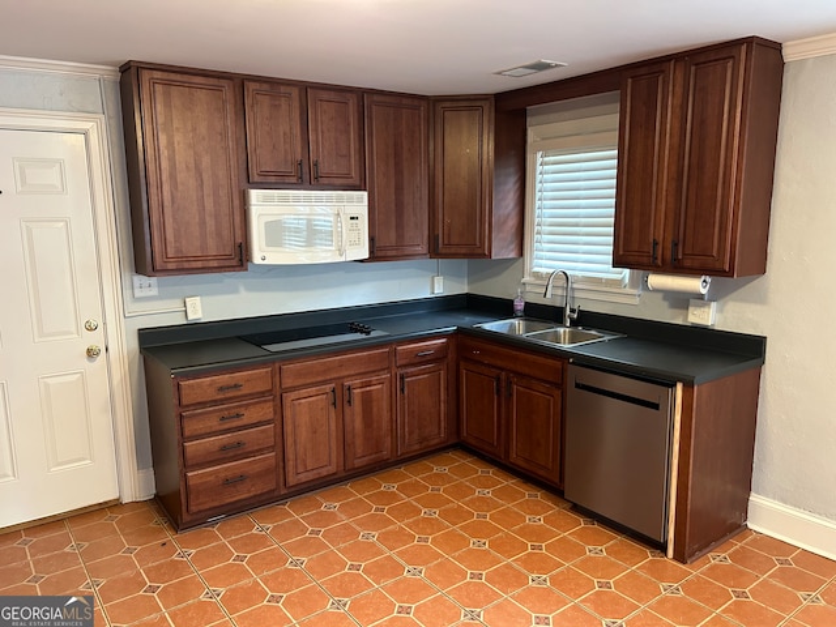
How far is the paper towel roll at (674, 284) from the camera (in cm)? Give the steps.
Endpoints: (645, 282), (710, 286)
Real size ≈ 32.4 cm
Size in pixels = √((710 − 645)² + (286 − 282)²) = 65 px
Focal length ≈ 610 px
Distance = focal length × real size ÷ size in pixels = 610 × 32.4 ÷ 65 = 304.1 cm
